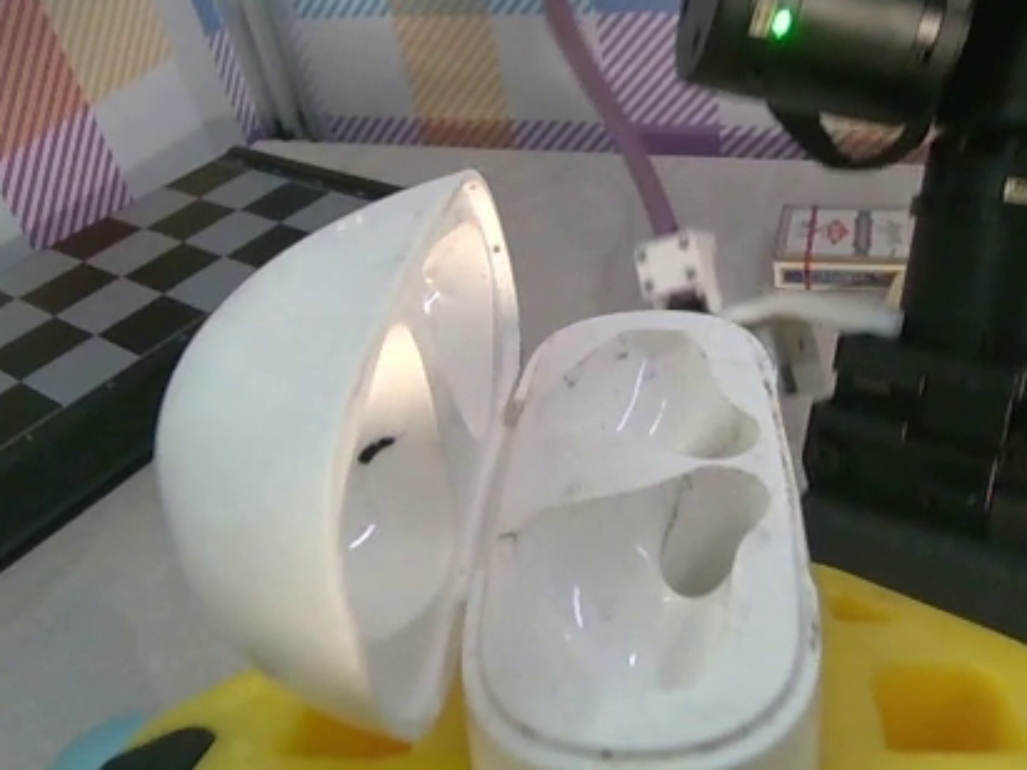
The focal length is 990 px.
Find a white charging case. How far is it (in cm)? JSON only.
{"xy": [398, 513], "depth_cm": 6.1}
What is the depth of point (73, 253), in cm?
57.1
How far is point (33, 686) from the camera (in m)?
0.368
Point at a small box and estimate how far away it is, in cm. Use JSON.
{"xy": [830, 248], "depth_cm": 52.6}
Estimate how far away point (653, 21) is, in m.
0.721
